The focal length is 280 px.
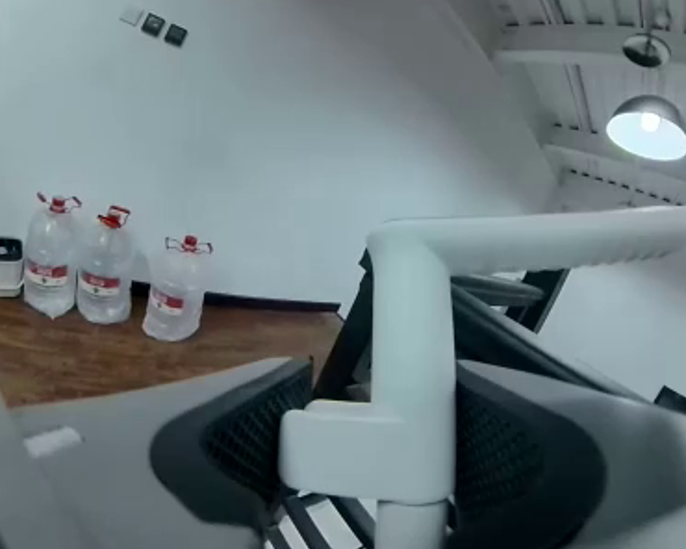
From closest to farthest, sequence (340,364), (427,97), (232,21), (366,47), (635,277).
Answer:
(340,364), (232,21), (366,47), (427,97), (635,277)

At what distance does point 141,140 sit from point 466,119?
2430 millimetres

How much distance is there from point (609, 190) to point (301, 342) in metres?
5.39

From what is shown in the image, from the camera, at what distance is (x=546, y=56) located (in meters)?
1.47

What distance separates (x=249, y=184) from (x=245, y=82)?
56.8 cm

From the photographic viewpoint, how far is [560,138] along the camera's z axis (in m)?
2.81

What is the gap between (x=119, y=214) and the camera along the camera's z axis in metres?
1.20

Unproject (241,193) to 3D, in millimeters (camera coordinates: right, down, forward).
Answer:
(-598, -454, 1561)

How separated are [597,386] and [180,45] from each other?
1763mm

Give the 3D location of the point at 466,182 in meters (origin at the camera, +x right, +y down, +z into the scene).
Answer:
(1.233, -0.899, 2.523)

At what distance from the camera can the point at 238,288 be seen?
6.164 ft

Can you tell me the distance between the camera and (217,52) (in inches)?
42.75

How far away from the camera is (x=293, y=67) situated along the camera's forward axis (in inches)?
50.75

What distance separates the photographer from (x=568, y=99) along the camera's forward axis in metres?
2.16

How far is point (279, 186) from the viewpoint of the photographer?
1645 millimetres

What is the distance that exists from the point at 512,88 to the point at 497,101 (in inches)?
12.01

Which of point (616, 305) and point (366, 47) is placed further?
point (616, 305)

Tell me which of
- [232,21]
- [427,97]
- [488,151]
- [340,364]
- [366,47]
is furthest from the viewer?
[488,151]

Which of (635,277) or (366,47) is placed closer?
(366,47)

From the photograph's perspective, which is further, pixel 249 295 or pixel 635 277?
pixel 635 277

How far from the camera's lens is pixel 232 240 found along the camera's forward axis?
1.68m

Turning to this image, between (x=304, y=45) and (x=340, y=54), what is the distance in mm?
231

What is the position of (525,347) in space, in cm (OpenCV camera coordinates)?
(18.2, 8.1, 25.3)
